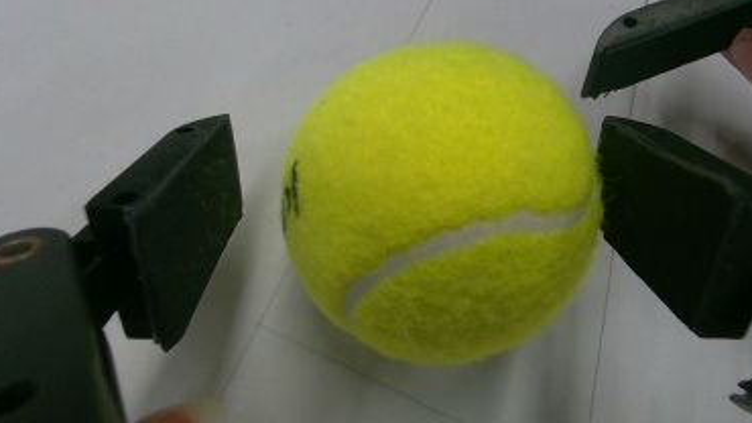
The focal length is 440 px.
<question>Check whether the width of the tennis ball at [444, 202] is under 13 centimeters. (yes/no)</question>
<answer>yes</answer>
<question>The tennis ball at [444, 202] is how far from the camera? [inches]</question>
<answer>2.6 inches</answer>
